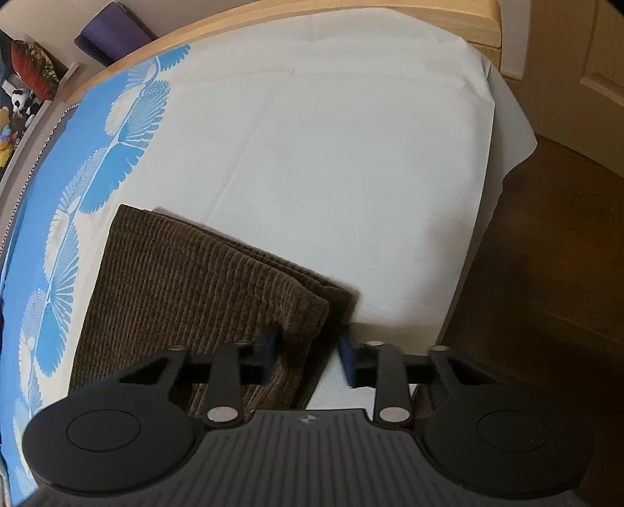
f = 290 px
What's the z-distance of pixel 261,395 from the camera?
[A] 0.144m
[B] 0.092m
[A] 0.144m

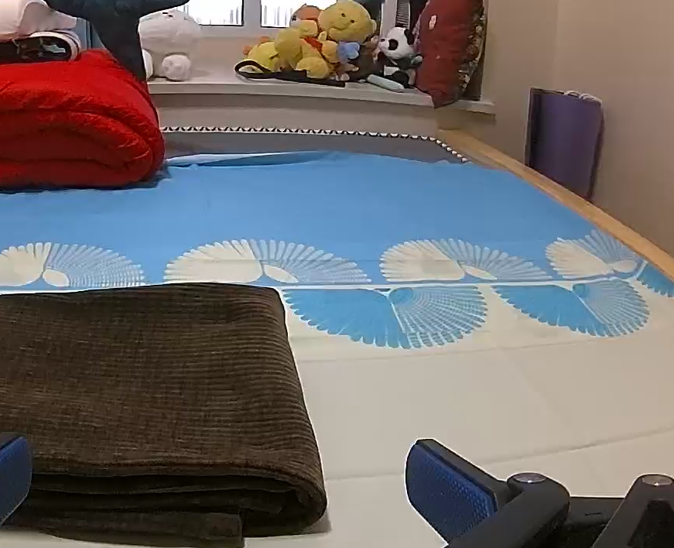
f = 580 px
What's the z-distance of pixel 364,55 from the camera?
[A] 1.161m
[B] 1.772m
[B] 1.772m

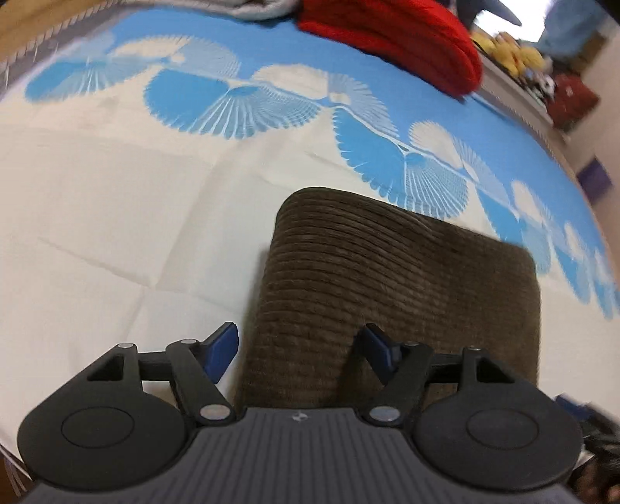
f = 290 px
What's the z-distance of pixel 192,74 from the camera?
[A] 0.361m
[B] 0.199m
[A] 0.361m

